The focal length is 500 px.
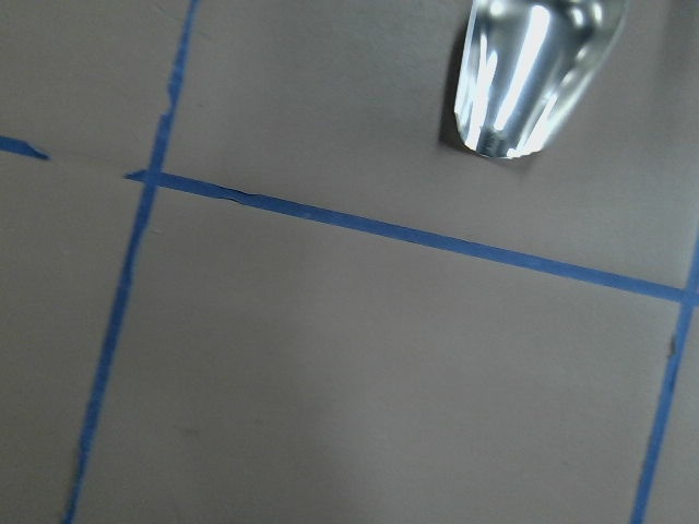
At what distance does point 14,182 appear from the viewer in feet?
1.164

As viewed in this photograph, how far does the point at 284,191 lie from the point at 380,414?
175 millimetres

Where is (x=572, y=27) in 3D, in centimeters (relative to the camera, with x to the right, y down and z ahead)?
(15.4, -16.2, 35.1)

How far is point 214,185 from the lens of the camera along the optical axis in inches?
14.20

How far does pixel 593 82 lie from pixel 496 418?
25.8 cm

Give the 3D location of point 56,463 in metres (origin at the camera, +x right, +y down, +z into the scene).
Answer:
(-0.208, 0.144, 0.356)

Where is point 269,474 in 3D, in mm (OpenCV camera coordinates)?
(-58, 153, 362)

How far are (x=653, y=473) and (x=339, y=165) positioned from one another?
0.326m

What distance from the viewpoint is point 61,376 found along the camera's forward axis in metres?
0.356

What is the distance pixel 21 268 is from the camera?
35.5cm

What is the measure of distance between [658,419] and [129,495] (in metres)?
0.389

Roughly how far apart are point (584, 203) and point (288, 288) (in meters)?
0.225

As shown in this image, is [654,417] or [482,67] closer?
[482,67]

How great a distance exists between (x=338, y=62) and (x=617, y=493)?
1.238ft

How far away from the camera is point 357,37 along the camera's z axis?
0.364m

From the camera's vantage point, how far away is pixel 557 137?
371mm

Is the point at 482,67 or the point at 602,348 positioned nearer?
the point at 482,67

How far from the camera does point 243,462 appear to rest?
0.361m

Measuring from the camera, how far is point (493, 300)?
36.8 cm

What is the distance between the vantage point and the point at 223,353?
361mm
